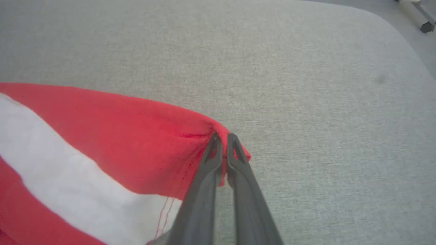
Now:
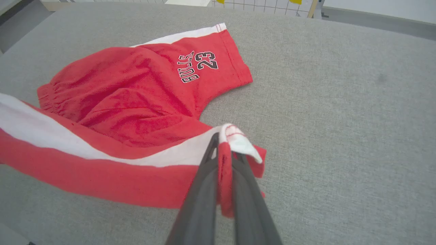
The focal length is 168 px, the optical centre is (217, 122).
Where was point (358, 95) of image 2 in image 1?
[256, 78]
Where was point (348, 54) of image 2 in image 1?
[242, 31]
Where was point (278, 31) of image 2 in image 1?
[161, 14]
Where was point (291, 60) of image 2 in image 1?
[176, 49]
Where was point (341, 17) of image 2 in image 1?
out of view
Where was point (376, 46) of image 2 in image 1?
[271, 17]
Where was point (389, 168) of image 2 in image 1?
[298, 161]
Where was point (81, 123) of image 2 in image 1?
out of view
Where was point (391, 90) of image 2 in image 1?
[290, 64]
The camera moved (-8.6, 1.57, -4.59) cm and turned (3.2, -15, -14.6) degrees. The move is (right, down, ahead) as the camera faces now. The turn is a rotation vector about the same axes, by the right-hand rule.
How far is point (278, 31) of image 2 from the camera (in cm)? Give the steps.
Match in image 1: (161, 14)
Lens distortion: small
Without the rotation = (161, 14) rotated by (-3.2, 15, 14.6) degrees = (233, 25)
Parallax in x = 233 - 278 = -45 px
Pixels from centre = 233 - 217 = 16 px
Depth = (focal length * move right - pixels from centre * move ahead) / parallax = (168 * (-8.6) - 16 * (-4.59)) / (-45) = (-1444.8 - (-73.44)) / (-45) = -1371.36 / (-45) = 30.5 cm
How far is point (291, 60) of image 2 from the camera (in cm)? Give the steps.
Match in image 1: (176, 49)
Lens distortion: small
Without the rotation = (176, 49) rotated by (-3.2, 15, 14.6) degrees = (238, 59)
Parallax in x = 238 - 291 = -53 px
Pixels from centre = 238 - 217 = 21 px
Depth = (focal length * move right - pixels from centre * move ahead) / parallax = (168 * (-8.6) - 21 * (-4.59)) / (-53) = (-1444.8 - (-96.39)) / (-53) = -1348.41 / (-53) = 25.4 cm
